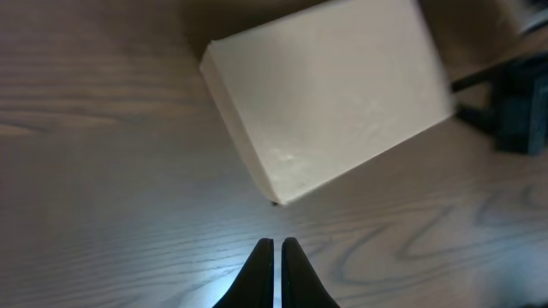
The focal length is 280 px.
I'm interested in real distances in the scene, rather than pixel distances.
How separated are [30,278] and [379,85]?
37.5 cm

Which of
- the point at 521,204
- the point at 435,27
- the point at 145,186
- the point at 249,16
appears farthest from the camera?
the point at 521,204

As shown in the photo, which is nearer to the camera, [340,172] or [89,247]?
[340,172]

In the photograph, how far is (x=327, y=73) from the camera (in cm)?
23.2

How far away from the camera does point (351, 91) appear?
23.7cm

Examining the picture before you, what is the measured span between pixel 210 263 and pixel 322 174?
0.564ft

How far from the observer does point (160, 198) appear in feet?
0.968

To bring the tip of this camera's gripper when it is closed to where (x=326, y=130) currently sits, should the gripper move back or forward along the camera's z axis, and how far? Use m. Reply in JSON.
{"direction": "forward", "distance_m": 0.134}

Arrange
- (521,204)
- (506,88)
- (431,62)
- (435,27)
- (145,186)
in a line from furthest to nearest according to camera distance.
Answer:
(521,204) → (435,27) → (145,186) → (431,62) → (506,88)

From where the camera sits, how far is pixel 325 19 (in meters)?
0.234

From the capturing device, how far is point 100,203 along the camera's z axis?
28.0 centimetres

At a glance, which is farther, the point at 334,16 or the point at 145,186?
the point at 145,186

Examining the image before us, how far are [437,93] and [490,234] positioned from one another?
288 mm

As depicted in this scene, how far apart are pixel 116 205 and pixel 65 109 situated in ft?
0.353

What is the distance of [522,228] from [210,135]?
49.5 cm

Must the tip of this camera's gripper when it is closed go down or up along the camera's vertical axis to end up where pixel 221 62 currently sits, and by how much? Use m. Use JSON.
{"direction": "up", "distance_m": 0.103}

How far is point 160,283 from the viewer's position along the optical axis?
29.4 cm

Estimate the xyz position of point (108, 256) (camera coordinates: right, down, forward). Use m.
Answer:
(-0.171, 0.104, 0.282)

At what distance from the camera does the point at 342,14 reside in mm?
240

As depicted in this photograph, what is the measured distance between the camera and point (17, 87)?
0.263m

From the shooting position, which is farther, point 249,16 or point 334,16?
point 249,16

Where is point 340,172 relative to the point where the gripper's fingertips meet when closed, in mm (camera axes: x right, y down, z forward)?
(55, -19, 137)

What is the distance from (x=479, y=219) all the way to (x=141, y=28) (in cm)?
51.5

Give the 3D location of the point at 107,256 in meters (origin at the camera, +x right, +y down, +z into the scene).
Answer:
(-0.172, 0.104, 0.281)

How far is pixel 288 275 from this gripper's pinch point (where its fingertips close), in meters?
0.029

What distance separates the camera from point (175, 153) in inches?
11.79

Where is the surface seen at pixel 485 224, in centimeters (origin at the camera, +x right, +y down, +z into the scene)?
(31.5, 10.5, 41.2)
